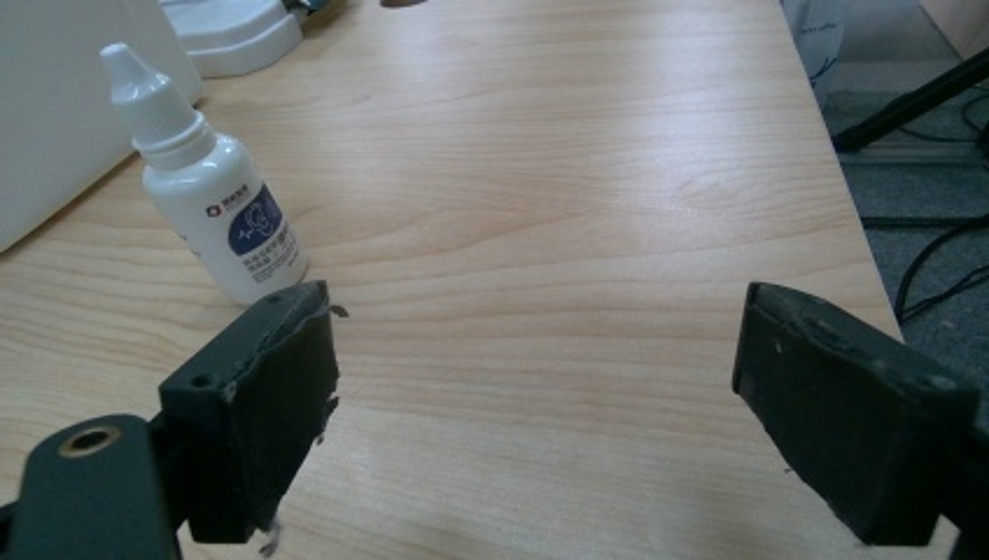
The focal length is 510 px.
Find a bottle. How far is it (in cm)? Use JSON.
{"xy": [211, 199], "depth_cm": 14.7}
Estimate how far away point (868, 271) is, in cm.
14.5
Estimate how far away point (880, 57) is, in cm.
132.4
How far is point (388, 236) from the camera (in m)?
0.190
